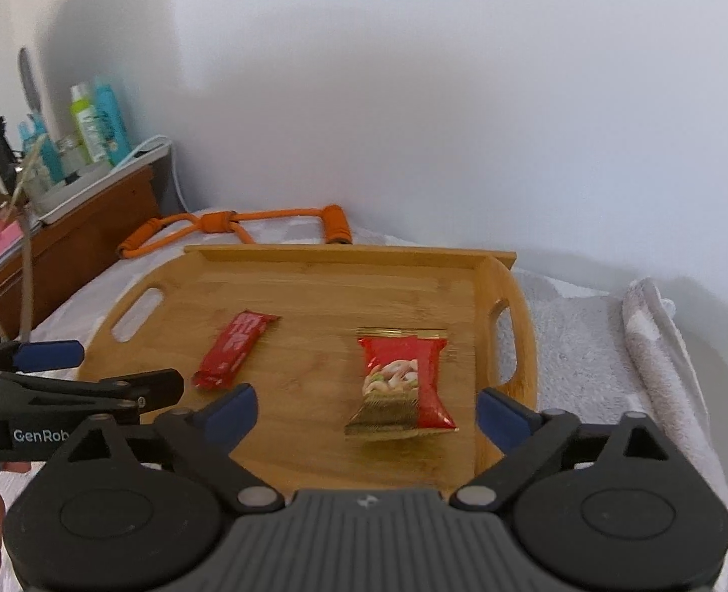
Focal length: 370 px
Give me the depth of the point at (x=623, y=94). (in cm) 23.6
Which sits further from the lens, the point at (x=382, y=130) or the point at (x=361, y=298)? point at (x=382, y=130)
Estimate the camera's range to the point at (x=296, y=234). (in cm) 48.1
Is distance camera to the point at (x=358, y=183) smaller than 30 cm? Nope.
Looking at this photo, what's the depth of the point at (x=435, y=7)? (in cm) 27.9
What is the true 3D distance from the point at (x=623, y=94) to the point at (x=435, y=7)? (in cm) 19.3
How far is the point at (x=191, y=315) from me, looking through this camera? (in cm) 33.7
